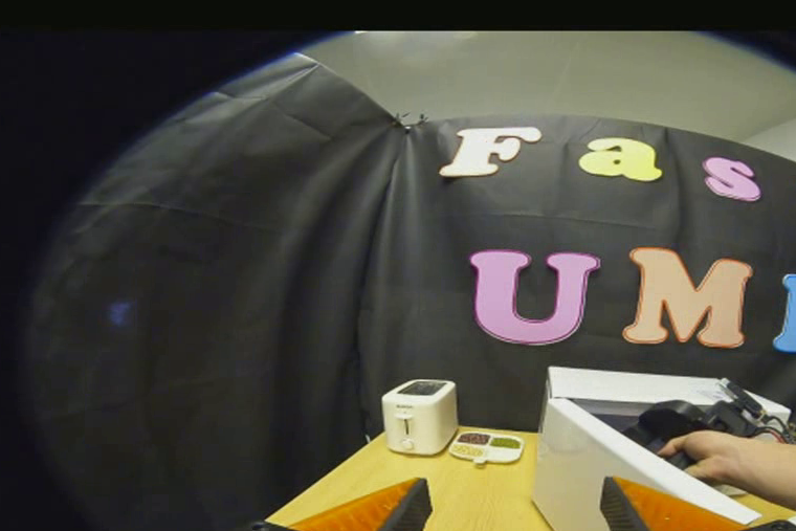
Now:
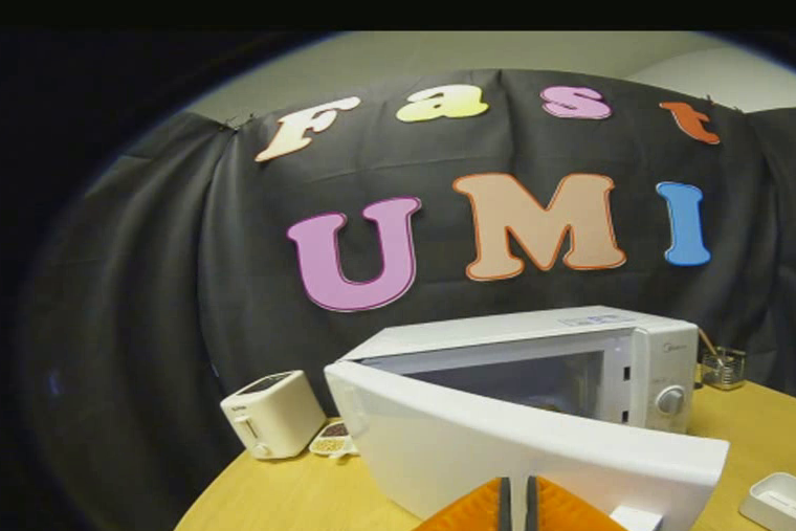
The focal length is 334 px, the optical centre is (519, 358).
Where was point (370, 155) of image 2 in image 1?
[557, 202]
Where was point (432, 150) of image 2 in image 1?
[611, 211]
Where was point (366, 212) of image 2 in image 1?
[550, 259]
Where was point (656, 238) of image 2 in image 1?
[771, 325]
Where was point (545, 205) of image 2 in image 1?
[696, 285]
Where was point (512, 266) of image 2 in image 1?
[659, 334]
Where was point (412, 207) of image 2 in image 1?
[591, 266]
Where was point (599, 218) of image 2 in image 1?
[734, 303]
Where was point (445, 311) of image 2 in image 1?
[595, 360]
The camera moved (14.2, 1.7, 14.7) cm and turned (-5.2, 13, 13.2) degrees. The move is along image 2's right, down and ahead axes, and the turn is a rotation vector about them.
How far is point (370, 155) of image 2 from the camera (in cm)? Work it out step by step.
In image 1: (557, 202)
Lens distortion: too large to triangulate
Depth ~ 54.3 cm
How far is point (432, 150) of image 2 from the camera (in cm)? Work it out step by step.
In image 1: (611, 211)
Lens distortion: too large to triangulate
Depth ~ 56.4 cm
